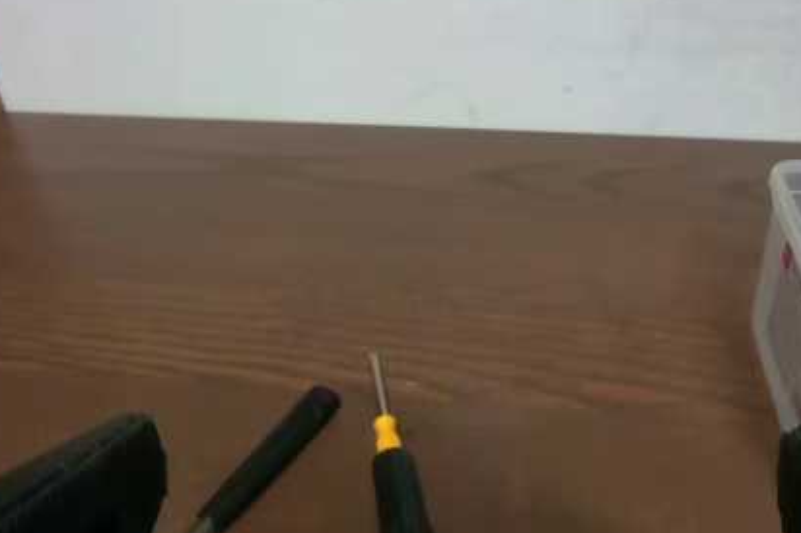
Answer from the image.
Question: Robot, how far forward along the approach axis is the screwdriver @ column 415, row 530 from your fingertips in centimetres? Answer in JSON.
Answer: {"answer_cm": 10}

Question: Exercise: find the lateral displacement from the fingertips to the screwdriver @ column 415, row 530. Report lengths in centimetres. Answer in JSON. Positive means right.
Answer: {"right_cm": -2}

Question: how far forward must the claw go to be level with the black handle @ column 315, row 407
Report lengths in centimetres. Answer in JSON.
Answer: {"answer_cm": 17}

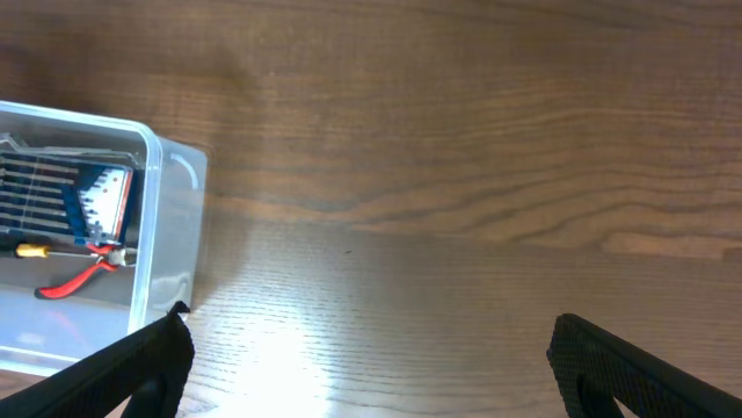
Question: Robot, how far forward along the approach axis is the container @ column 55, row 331 from your fingertips in centimetres? Answer in JSON.
Answer: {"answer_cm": 21}

Question: Exercise: find the lateral displacement from the fingertips to the container. Report lengths in centimetres. Answer in JSON. Count right as positive.
Answer: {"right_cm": -31}

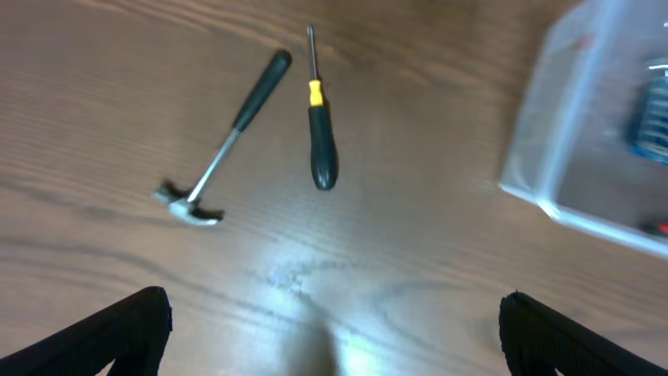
Question: Robot, how far forward along the approach axis is the hammer from your fingertips in centimetres? Answer in JSON.
Answer: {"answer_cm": 21}

Question: Exercise: find the lateral displacement from the fingertips to the hammer. Report lengths in centimetres. Answer in JSON. Positive means right.
Answer: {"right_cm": -15}

